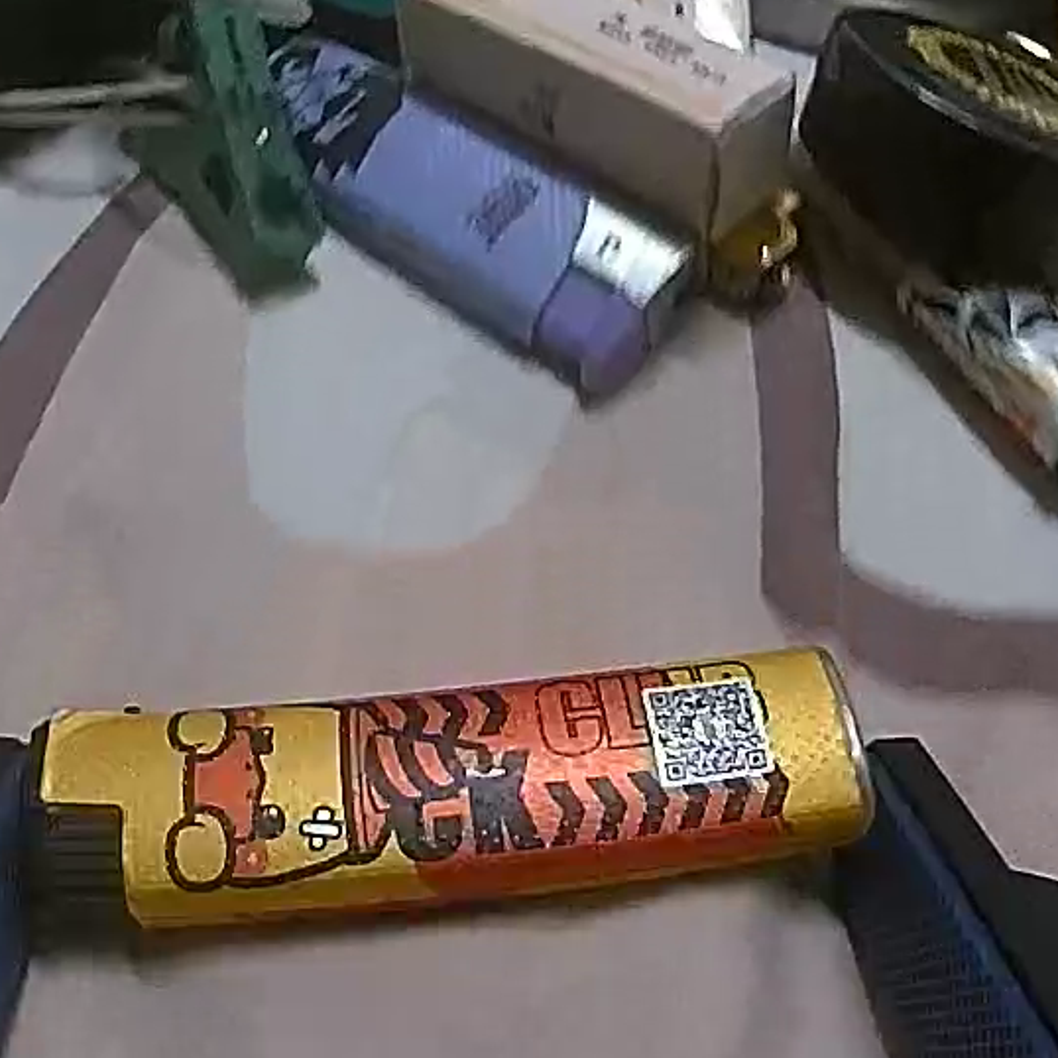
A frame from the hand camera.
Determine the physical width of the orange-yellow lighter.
2.0 centimeters
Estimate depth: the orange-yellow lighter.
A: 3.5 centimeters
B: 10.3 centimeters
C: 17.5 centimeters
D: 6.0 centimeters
B
